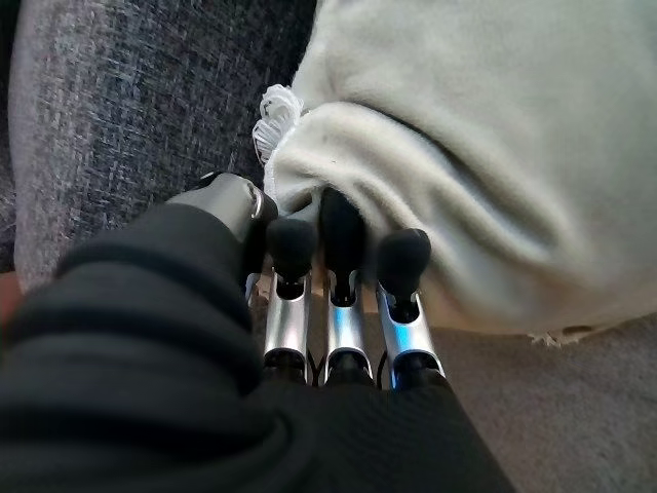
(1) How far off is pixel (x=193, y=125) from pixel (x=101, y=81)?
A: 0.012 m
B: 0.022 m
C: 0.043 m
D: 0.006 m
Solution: C
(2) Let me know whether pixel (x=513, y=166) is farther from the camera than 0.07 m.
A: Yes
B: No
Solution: A
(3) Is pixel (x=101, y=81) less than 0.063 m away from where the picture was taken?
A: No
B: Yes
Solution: A
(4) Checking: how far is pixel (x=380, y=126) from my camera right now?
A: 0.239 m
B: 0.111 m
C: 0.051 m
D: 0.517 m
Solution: B
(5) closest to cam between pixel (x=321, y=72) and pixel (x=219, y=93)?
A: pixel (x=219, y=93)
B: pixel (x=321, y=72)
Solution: B
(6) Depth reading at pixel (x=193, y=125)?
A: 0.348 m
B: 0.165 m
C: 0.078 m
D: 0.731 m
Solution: B
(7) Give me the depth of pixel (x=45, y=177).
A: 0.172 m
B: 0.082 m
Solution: A
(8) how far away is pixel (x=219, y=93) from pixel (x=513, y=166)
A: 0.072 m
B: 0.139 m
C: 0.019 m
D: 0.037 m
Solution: B
